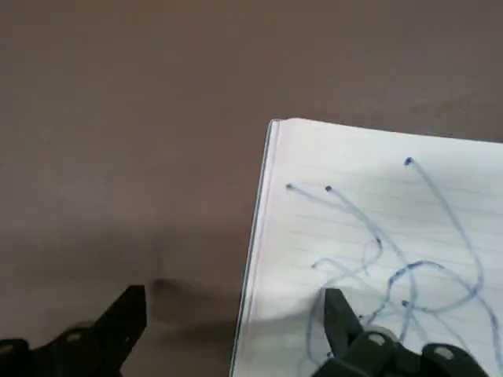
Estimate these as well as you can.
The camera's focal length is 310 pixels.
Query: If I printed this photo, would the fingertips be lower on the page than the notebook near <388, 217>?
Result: Yes.
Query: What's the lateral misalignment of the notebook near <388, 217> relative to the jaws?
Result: Just about 7.2 cm to the right.
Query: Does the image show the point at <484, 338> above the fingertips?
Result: No.
